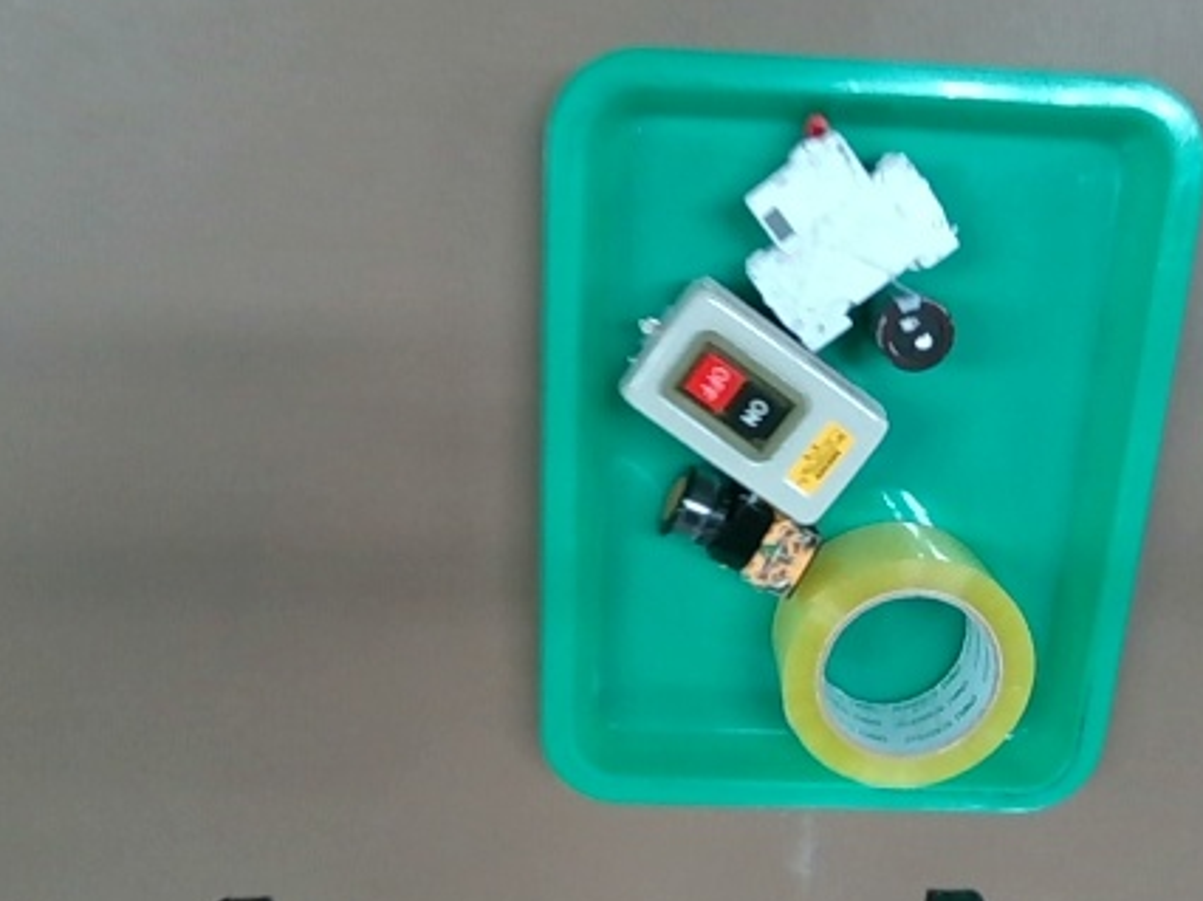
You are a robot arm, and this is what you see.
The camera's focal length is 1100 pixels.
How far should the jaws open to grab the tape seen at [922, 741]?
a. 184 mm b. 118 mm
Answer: b. 118 mm
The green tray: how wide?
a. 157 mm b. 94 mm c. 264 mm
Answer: c. 264 mm
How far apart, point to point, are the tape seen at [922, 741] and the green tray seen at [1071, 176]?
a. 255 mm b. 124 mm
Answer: a. 255 mm
